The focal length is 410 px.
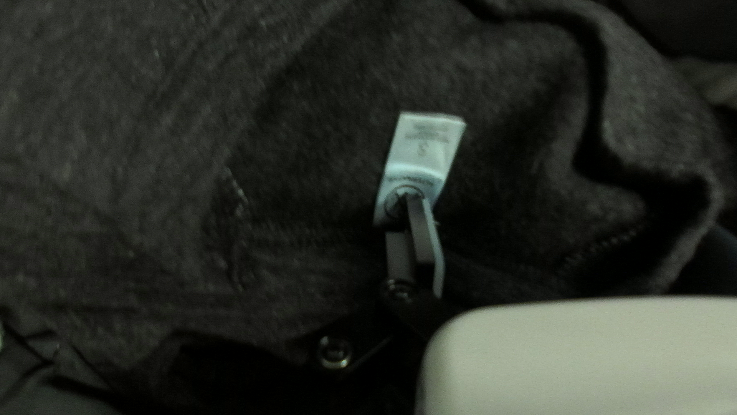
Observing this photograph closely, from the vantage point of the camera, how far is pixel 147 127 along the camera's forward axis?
11.6 centimetres

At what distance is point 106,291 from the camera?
0.425 feet

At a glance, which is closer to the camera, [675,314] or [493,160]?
[675,314]

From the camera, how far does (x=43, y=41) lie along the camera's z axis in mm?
109

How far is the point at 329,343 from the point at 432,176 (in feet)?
0.198

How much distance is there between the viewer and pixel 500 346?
74 mm

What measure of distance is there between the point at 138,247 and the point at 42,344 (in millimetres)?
94

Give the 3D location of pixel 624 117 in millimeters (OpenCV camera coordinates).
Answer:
(72, -29, 118)

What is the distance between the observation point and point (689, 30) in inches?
5.99

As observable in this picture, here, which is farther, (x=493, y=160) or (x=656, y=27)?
(x=656, y=27)

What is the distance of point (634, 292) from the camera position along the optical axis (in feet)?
0.412

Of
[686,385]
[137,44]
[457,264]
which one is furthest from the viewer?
[457,264]

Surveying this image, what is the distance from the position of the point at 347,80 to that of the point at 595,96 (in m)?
0.070

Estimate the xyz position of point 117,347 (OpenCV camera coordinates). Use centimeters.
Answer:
(-8.0, 4.1, 13.3)

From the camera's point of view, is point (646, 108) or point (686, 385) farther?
point (646, 108)

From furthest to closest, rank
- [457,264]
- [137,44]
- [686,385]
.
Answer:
1. [457,264]
2. [137,44]
3. [686,385]

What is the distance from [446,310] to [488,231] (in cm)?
4.3

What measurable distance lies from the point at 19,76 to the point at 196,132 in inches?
1.79

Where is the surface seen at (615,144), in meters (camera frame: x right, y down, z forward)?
(0.069, -0.021, 0.117)

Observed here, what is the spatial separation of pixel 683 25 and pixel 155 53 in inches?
7.02

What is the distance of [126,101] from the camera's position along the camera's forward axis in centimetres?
11.5

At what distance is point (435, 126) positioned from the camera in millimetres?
122

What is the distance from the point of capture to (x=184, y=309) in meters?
0.136
